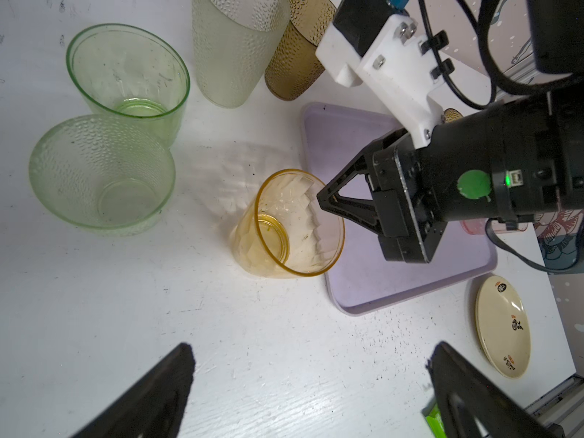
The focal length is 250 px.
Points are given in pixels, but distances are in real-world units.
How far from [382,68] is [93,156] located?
0.212 metres

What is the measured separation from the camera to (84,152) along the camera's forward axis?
187 mm

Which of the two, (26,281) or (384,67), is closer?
(384,67)

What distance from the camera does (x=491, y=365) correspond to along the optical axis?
38.0cm

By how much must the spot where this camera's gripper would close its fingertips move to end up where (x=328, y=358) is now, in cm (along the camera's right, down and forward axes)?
(3.5, 9.7, 18.2)

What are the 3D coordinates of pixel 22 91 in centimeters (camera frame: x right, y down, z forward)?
(-22.6, -10.1, 22.5)

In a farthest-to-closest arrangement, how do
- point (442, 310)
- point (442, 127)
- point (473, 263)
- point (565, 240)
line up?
1. point (565, 240)
2. point (473, 263)
3. point (442, 310)
4. point (442, 127)

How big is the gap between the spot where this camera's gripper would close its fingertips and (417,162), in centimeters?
10.9

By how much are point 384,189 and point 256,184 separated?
0.611ft

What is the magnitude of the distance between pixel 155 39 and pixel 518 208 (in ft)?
0.877

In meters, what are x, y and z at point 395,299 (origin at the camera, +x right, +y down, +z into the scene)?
(0.141, 0.102, 0.328)

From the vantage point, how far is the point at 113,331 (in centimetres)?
21.3

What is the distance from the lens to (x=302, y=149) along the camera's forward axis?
329 millimetres

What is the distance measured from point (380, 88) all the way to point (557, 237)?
0.747m

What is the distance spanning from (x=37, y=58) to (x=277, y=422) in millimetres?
381

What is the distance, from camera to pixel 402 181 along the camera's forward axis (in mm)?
122

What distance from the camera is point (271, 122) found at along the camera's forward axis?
318mm

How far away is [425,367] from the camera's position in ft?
1.077

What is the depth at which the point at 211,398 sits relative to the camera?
22.8 cm

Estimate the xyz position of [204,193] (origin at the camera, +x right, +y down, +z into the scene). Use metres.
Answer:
(-0.090, -0.025, 0.265)

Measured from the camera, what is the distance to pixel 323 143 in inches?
13.46

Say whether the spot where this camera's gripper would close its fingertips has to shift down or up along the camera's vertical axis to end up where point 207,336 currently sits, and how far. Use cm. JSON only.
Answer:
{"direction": "down", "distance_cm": 5.2}

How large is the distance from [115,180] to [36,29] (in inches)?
5.89

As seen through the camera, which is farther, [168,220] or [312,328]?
[312,328]

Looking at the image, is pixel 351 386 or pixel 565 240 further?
pixel 565 240

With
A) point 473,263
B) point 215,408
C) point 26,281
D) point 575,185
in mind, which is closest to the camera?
point 575,185

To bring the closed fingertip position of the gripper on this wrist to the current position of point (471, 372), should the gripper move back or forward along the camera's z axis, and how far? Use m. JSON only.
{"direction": "back", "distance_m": 0.022}
